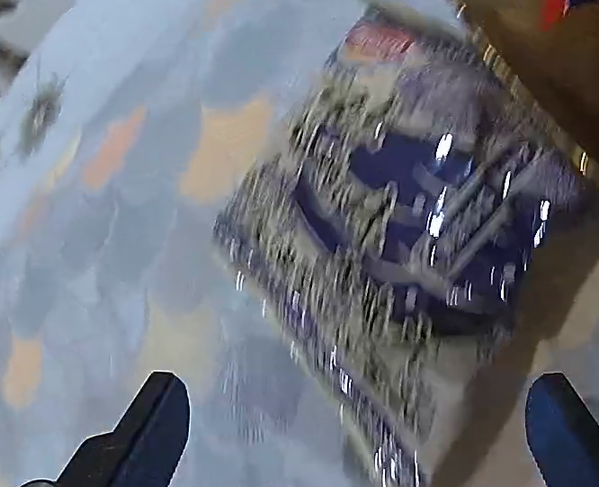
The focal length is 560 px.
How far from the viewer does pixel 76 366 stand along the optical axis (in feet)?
0.895

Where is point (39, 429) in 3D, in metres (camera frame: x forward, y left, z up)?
(0.284, 0.152, -0.106)

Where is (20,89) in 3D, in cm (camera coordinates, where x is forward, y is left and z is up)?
(48.5, 27.8, 14.9)

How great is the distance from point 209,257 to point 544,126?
16.5cm

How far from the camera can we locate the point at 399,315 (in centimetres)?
13.2

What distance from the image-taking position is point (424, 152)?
0.130 metres

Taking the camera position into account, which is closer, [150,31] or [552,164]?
[552,164]

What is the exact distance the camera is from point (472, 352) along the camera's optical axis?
0.131 m

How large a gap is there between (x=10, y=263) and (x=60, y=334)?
0.322ft

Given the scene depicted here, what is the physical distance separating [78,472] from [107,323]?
0.636 feet

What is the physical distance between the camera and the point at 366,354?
14.3 centimetres

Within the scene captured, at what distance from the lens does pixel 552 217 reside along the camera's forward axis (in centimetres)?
12.1

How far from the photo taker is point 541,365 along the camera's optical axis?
0.142m

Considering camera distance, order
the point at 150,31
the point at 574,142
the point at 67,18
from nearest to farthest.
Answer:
the point at 574,142 → the point at 150,31 → the point at 67,18

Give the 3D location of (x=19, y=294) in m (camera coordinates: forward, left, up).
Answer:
(0.329, 0.183, -0.033)

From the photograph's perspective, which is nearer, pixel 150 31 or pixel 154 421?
pixel 154 421

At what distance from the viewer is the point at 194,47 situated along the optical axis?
0.286m

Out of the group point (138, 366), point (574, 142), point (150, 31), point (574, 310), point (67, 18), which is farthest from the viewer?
point (67, 18)

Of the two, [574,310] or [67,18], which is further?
[67,18]

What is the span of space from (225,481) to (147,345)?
7.4 centimetres

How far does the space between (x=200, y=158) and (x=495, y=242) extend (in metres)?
0.162

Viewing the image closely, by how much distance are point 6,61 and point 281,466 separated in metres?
0.680

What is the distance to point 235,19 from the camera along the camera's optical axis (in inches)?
10.57
